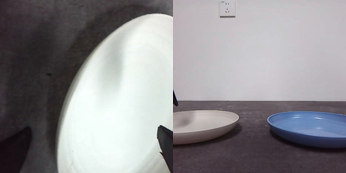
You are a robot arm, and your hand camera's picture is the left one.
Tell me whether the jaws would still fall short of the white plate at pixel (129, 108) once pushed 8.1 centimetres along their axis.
No.

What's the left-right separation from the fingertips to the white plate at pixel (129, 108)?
3.7 centimetres right.

